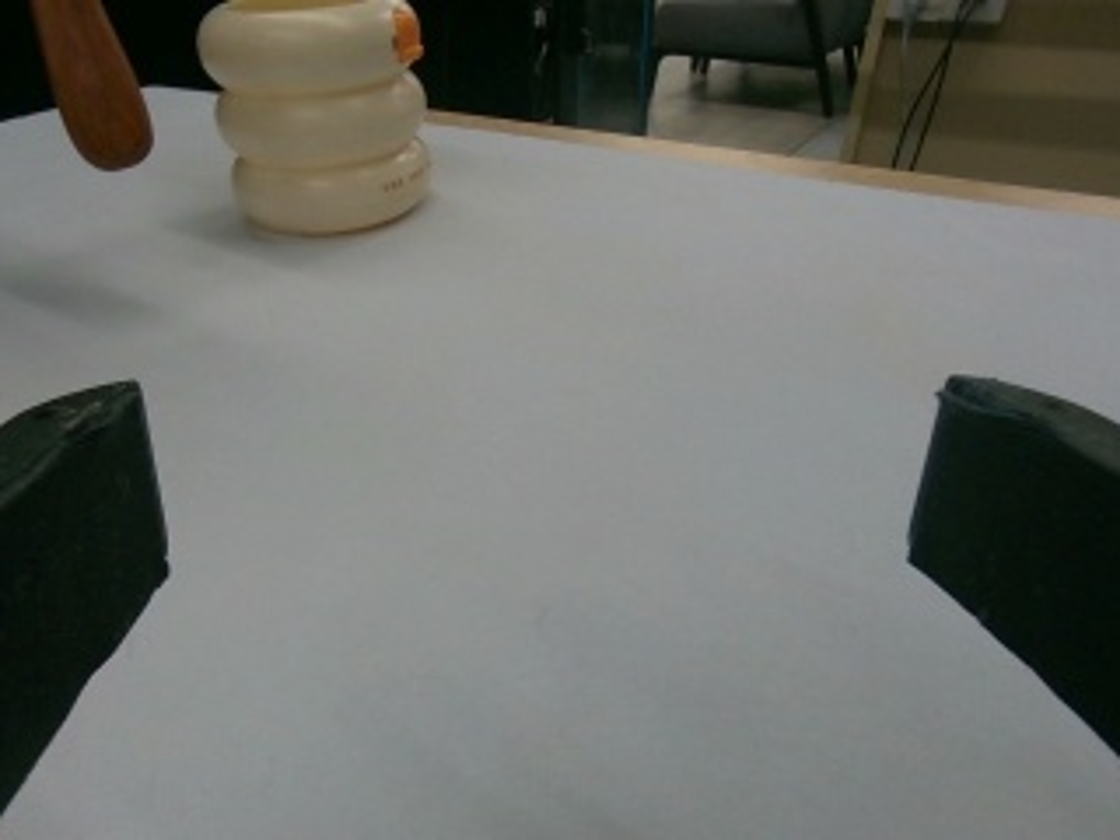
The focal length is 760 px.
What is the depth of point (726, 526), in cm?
19.8
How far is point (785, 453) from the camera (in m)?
0.221
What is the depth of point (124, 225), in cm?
40.2
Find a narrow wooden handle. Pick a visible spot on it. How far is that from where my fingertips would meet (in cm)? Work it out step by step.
Where the fingertips would meet: pixel (541, 478), depth ~ 11.2 cm
Narrow wooden handle: pixel (92, 82), depth ~ 27.1 cm
Forward = object depth - fingertip depth = 27.1 - 11.2 = 15.9 cm
Right of the fingertips ~ -14.8 cm
Down from the fingertips ~ -13.0 cm
Straight-line distance = sqrt(forward**2 + right**2 + down**2) = sqrt(15.9**2 + (-14.8)**2 + (-13.0)**2) = 25.3 cm
